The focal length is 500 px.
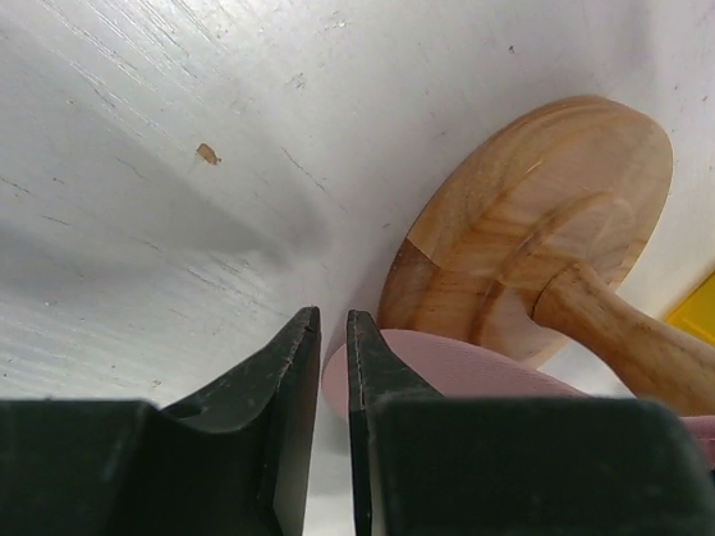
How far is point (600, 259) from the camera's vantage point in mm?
225

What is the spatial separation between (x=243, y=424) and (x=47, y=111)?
3.21 inches

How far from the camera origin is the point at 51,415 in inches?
1.33

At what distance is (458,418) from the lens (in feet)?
0.110

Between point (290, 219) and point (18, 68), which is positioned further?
point (290, 219)

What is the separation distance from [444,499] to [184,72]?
0.361ft

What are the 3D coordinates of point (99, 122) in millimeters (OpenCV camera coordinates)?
(-57, -32, 109)

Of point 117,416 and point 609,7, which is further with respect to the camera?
point 609,7

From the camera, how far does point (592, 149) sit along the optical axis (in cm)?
18.0

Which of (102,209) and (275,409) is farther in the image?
(102,209)

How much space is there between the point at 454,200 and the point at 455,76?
1.61 inches

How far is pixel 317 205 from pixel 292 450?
8.1 centimetres

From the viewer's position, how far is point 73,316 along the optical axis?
13.3 cm

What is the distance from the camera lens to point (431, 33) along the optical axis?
141 millimetres

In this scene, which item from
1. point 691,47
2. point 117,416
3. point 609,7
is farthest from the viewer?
point 691,47

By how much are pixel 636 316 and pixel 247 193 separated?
154 millimetres

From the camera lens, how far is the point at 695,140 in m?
0.270

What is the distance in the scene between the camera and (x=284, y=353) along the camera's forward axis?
106mm

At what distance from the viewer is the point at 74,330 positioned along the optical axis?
5.35 inches

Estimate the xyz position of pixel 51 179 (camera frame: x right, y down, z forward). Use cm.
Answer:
(-6.8, -2.0, 11.0)

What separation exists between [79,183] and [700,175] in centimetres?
33.1

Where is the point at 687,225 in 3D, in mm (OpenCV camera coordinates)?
(224, -29, 340)

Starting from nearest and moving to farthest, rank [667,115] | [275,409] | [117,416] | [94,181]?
[117,416] → [275,409] → [94,181] → [667,115]
